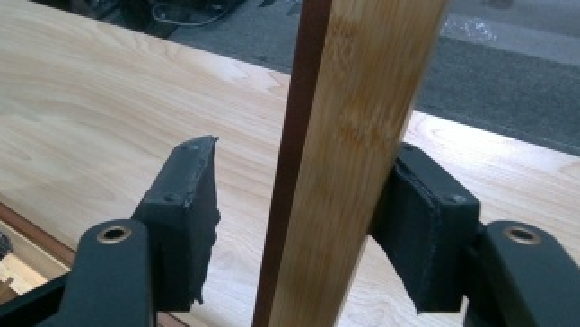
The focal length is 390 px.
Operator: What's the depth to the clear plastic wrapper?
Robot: 146.0 centimeters.
